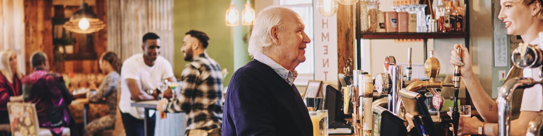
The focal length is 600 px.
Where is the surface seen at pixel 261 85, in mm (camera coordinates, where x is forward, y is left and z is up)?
(1826, 30, -54)

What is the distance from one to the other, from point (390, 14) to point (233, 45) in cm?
377

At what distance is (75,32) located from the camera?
8.34 m

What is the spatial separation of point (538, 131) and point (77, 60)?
7940 mm

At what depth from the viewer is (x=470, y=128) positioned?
2027mm

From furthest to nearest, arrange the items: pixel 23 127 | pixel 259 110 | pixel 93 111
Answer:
pixel 93 111, pixel 23 127, pixel 259 110

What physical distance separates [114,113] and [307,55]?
2572 mm

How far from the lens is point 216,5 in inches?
291

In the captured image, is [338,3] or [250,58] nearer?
[338,3]

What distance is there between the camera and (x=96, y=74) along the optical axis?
8636mm

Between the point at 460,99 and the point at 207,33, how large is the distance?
13.4 ft

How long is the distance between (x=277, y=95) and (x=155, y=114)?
433 cm

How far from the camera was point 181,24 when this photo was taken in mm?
7729

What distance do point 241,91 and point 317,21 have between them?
13.7 feet

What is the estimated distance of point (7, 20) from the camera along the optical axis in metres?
8.35

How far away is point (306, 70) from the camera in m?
7.77

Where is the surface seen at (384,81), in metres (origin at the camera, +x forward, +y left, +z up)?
(2.19, -0.41, -0.05)

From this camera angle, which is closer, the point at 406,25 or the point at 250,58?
the point at 406,25

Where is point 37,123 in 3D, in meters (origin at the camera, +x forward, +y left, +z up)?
(5.41, 2.15, -0.51)

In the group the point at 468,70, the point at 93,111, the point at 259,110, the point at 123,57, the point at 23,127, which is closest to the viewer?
the point at 259,110

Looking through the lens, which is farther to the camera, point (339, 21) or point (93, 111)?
point (93, 111)

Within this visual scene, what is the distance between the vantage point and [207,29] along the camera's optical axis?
24.7 ft

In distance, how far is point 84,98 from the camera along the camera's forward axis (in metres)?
7.23
